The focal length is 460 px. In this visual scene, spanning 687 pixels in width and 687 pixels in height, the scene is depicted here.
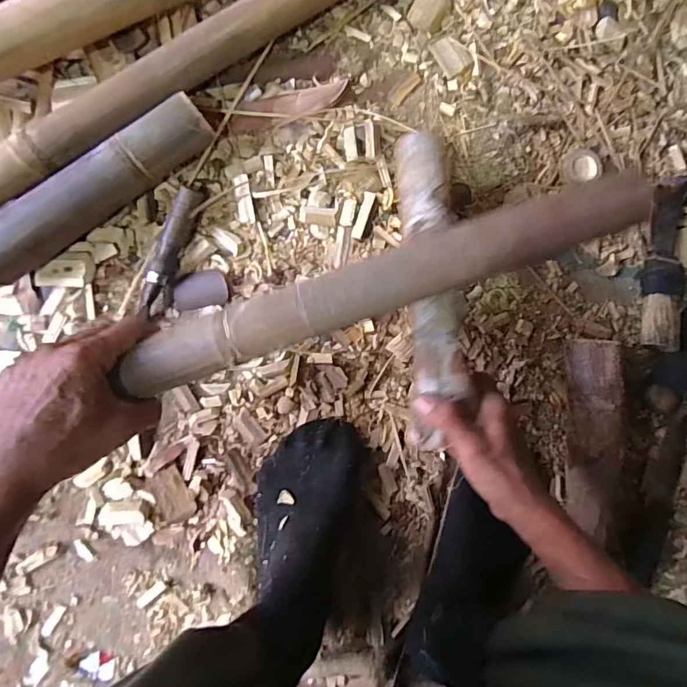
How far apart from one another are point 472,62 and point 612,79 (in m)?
0.18

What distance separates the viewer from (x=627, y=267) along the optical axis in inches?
21.15

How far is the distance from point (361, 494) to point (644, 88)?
0.62 meters

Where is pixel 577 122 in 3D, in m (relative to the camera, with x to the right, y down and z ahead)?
(0.300, -0.282, 0.523)

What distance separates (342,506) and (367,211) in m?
0.33

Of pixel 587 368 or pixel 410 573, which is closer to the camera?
pixel 587 368

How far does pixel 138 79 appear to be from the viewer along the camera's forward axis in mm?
489

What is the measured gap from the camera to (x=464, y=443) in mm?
395

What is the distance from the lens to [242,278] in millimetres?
549

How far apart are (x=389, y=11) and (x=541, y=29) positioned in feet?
0.64

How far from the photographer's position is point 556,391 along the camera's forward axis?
54.7 centimetres

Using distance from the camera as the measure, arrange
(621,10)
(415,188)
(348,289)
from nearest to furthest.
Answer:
1. (348,289)
2. (415,188)
3. (621,10)

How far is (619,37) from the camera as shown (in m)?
0.51

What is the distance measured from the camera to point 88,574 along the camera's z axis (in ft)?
1.89

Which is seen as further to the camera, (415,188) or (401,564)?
(401,564)

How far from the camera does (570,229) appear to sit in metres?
0.34

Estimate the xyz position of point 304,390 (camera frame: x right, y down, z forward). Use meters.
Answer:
(-0.037, 0.050, 0.553)

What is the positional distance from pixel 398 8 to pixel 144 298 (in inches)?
18.00

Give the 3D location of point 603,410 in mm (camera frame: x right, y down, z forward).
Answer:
(288, 73, 479)

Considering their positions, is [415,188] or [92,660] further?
[92,660]

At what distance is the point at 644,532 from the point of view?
1.771 ft

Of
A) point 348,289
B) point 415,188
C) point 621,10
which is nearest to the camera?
point 348,289

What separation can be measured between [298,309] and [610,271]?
407mm
